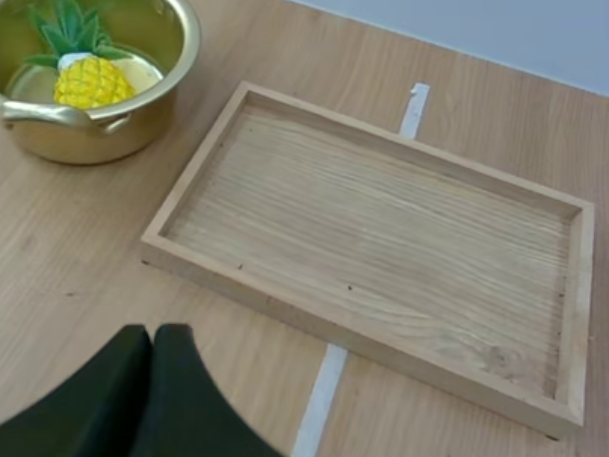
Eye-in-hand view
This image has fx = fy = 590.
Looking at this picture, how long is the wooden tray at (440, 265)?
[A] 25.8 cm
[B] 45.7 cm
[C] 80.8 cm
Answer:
A
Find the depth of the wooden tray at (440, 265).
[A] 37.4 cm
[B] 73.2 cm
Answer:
A
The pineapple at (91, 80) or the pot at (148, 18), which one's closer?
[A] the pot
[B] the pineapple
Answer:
B
